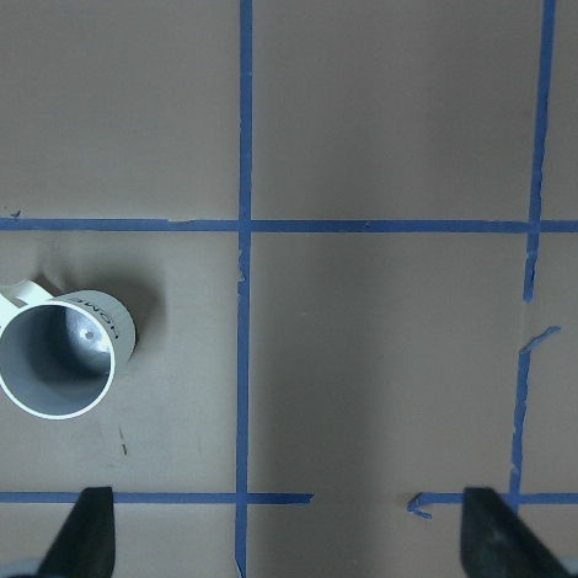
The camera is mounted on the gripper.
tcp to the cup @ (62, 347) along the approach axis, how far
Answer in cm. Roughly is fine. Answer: 32 centimeters.
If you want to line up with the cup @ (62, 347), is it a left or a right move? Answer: Left.
